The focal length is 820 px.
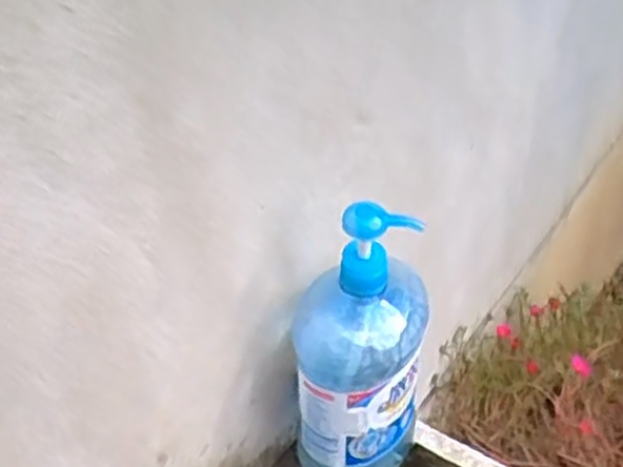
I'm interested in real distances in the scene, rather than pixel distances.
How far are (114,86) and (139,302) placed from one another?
143 mm

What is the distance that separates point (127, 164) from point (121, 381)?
0.484 ft

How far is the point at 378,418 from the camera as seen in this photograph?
647 millimetres

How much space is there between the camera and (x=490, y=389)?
1086 millimetres

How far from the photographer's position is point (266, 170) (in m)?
0.57

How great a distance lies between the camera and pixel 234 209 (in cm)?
55.5

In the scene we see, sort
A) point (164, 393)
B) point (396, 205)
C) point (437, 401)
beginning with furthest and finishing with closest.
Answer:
point (437, 401), point (396, 205), point (164, 393)

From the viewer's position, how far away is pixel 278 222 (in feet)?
1.99

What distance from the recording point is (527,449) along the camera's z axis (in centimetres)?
108.7

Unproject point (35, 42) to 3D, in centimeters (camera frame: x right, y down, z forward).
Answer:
(-12.8, -8.9, 38.5)

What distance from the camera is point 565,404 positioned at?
1.04 meters

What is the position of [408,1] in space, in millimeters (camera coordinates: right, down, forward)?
(77, -183, 643)

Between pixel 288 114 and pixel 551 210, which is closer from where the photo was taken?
pixel 288 114

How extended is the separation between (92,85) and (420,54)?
0.35 m

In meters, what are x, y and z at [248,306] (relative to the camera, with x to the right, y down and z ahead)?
(-0.047, 0.055, 0.612)

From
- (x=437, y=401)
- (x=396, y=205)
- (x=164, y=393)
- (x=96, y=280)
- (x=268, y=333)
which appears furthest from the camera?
(x=437, y=401)

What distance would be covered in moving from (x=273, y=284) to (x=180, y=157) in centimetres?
16.8

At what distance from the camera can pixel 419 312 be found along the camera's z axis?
0.61 metres

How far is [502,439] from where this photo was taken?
110.1 centimetres

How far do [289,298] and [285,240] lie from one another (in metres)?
0.05

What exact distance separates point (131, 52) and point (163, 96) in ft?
0.13

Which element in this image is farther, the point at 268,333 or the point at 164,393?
the point at 268,333

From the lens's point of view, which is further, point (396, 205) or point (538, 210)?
point (538, 210)
